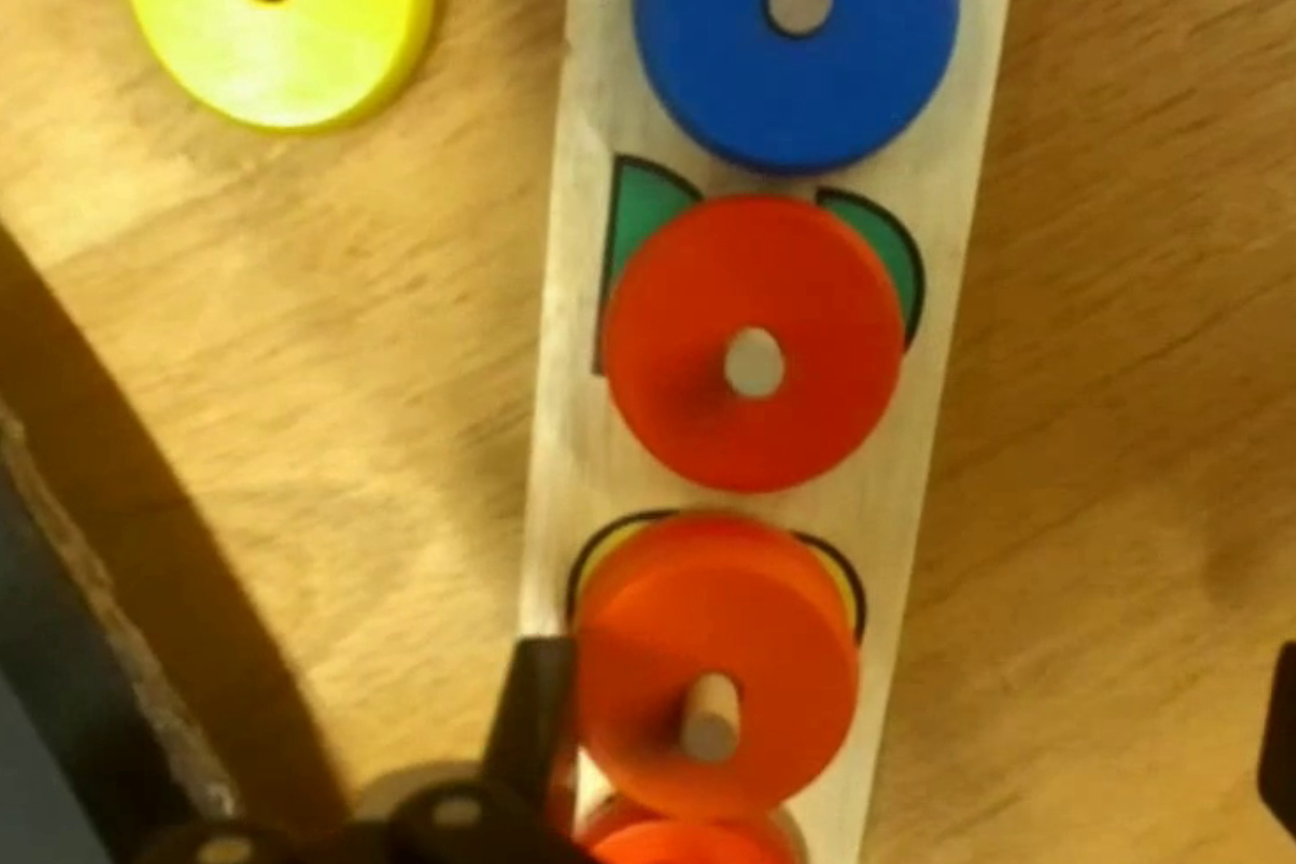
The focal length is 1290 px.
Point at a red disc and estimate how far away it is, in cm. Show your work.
Location: (761, 275)
Endpoints: (647, 448), (859, 236)
Apparent size = √((859 − 647)² + (448 − 236)²) = 300 px
Real size ≈ 3.7 cm
Distance from the camera = focal length × real size ÷ apparent size = 1290 × 3.7 ÷ 300 = 15.9 cm
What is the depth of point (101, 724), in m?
0.16
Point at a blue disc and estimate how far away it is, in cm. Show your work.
Location: (793, 99)
Endpoints: (634, 24), (957, 24)
Apparent size = 957 − 634 = 323 px
Real size ≈ 3.7 cm
Distance from the camera = focal length × real size ÷ apparent size = 1290 × 3.7 ÷ 323 = 14.8 cm
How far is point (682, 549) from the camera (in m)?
0.16
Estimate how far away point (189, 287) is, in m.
0.18
